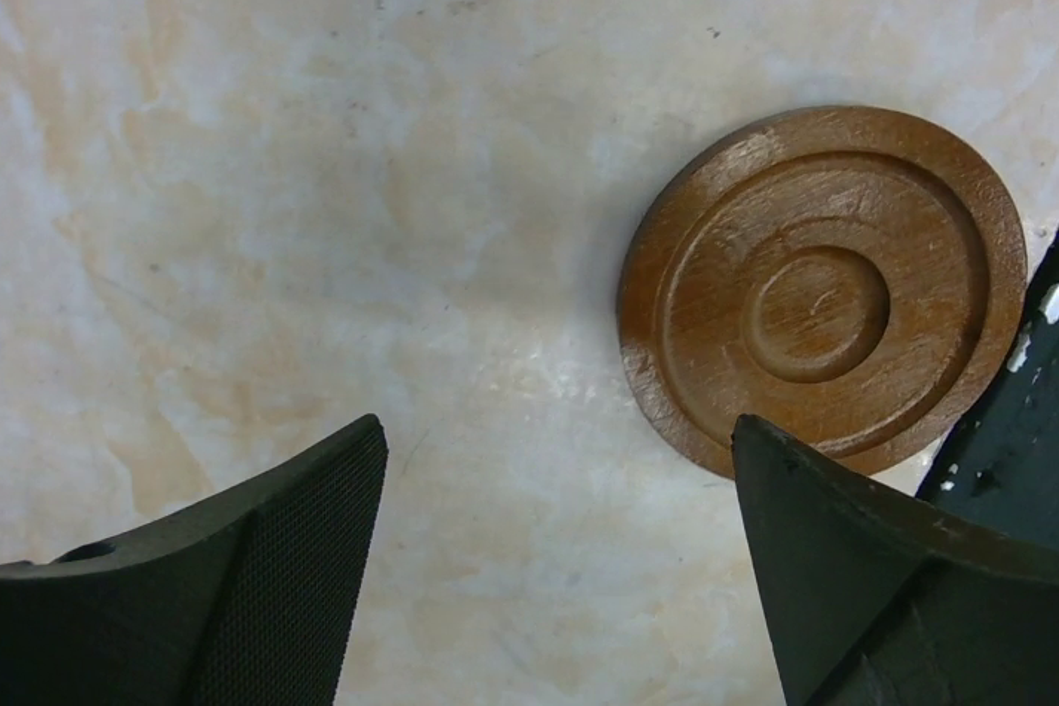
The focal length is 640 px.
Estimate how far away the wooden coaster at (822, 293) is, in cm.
17.4
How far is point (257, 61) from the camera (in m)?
0.161
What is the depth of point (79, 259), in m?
0.181
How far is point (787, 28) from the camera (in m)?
0.157
